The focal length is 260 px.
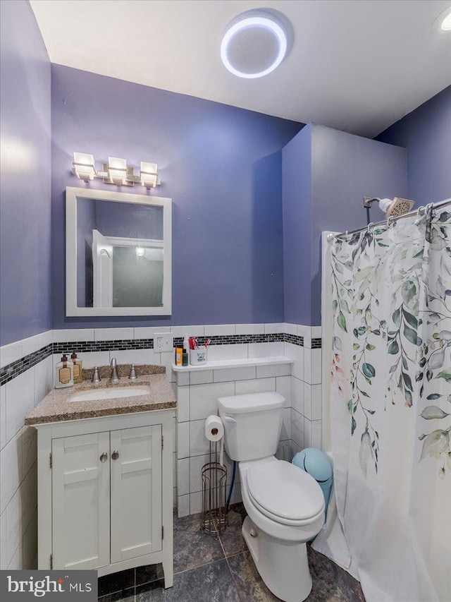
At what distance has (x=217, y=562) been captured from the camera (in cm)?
136

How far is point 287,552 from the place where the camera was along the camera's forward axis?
1.21 m

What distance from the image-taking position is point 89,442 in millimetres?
1149

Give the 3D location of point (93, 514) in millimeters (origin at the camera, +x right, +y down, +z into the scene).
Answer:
(-578, 931, 1146)

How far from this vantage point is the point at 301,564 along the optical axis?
1227 mm

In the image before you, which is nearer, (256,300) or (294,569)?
(294,569)

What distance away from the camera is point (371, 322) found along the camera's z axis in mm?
1372

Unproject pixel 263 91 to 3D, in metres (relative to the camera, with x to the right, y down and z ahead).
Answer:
(0.25, -1.38, 1.73)

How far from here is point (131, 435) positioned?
1197 millimetres

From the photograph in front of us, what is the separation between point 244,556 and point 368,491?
0.74 meters

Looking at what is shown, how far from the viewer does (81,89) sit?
62.6 inches

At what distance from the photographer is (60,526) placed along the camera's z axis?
1106 mm

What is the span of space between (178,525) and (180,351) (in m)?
1.04

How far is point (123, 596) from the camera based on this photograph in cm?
119

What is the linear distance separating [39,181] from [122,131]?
2.13 ft

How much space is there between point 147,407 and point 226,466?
34.9 inches

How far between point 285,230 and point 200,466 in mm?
1723

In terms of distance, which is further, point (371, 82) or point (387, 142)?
point (387, 142)

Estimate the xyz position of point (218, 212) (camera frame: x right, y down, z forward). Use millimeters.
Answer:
(-47, -621, 1833)

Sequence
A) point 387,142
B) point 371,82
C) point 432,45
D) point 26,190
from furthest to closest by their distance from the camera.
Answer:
point 387,142 > point 371,82 > point 432,45 > point 26,190

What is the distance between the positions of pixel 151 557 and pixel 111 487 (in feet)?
1.30

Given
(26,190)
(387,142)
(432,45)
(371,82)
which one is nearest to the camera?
(26,190)
